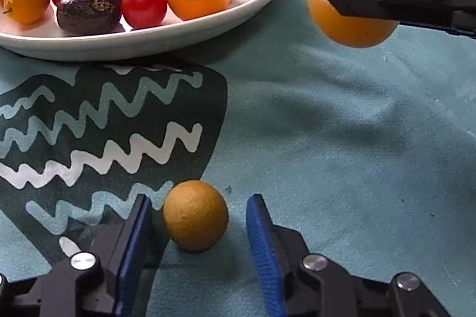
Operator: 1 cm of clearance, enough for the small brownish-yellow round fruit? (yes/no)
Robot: no
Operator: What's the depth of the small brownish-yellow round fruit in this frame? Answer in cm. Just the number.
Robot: 11.1
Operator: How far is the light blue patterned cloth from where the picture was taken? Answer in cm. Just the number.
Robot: 15.0
